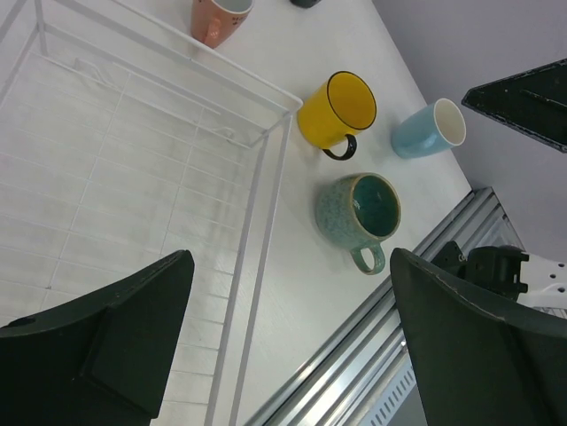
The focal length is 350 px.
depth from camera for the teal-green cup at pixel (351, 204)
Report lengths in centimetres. 44.1 cm.
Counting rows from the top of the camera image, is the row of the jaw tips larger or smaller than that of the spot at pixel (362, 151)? Larger.
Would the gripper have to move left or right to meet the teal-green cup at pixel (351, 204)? Right.
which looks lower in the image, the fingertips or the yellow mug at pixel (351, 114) The fingertips.
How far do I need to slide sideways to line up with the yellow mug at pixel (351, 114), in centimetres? 9.3 cm to the right.
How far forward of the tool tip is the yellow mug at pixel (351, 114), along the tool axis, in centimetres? 38.0 cm.
